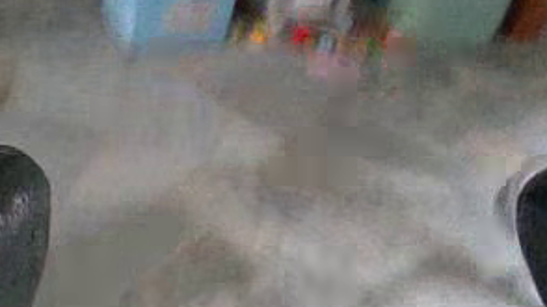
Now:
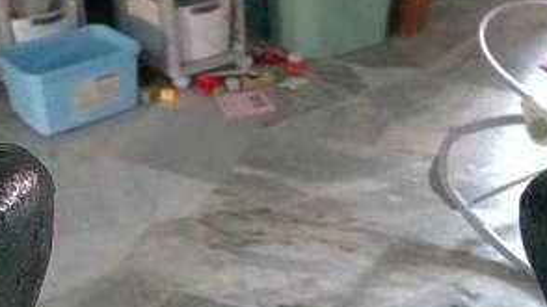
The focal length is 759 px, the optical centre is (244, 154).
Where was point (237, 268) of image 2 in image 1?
[276, 230]
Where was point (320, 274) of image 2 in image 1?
[357, 260]
